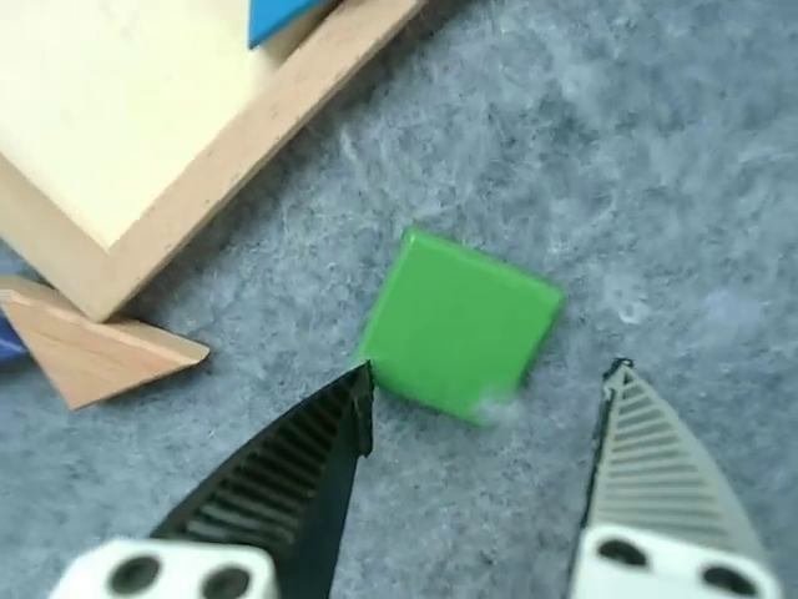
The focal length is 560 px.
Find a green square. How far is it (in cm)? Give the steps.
Position in the image: (458, 325)
Edge pixels: (379, 297), (529, 362)
Size in the image = √((529 − 379)² + (362 − 297)²) = 163 px
Actual size ≈ 3.4 cm
Distance = focal length × actual size ÷ size in the image = 560 × 3.4 ÷ 163 = 11.7 cm
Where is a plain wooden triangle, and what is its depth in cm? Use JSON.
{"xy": [92, 361], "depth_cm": 12.4}
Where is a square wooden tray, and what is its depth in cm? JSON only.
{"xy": [142, 112], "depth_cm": 11.5}
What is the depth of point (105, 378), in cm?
12.5
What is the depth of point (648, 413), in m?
0.103
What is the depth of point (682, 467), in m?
0.089
